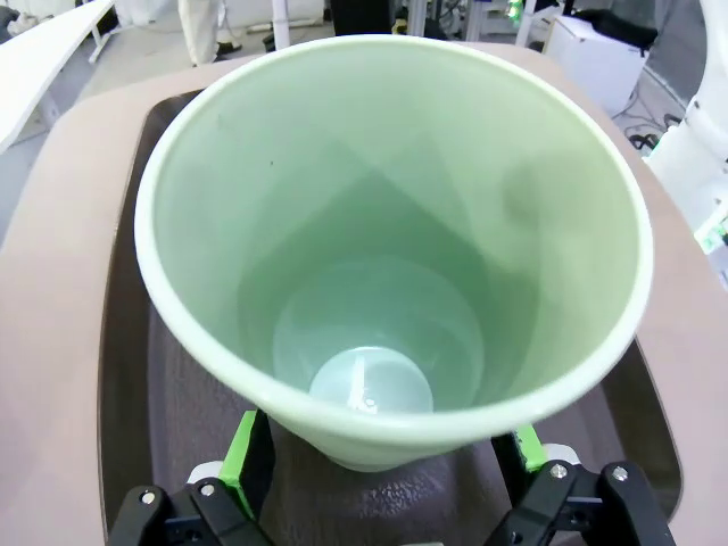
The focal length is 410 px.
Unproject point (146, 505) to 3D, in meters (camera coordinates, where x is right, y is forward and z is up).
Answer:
(-0.052, 0.080, -0.055)

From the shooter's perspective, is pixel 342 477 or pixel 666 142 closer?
pixel 342 477

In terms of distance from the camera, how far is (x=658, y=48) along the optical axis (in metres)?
2.21

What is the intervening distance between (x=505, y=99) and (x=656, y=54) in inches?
138.17

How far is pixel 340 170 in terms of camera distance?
0.11 metres

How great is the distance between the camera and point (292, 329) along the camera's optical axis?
14.7cm

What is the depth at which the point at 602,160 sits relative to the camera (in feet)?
0.23

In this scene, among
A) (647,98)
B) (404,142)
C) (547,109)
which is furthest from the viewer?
(647,98)

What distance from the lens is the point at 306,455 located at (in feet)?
0.61

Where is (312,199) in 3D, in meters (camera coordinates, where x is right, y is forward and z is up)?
(-0.014, 0.114, 0.022)

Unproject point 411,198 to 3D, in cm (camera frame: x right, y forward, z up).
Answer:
(1.4, 11.9, 2.4)

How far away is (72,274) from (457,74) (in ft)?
0.91

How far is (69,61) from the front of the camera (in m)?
2.28

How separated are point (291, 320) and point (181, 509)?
7.6 cm

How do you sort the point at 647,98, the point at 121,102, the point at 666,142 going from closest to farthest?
the point at 121,102
the point at 666,142
the point at 647,98

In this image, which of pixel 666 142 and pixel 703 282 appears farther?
pixel 666 142

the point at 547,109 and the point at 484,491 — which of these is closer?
the point at 547,109

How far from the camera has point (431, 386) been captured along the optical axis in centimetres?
17.1

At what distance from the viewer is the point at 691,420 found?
0.20m

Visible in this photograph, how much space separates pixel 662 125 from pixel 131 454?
284.9 centimetres

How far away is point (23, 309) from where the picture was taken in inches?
8.77

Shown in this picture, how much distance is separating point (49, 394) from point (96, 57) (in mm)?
3184

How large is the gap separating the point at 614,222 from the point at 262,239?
3.31 inches
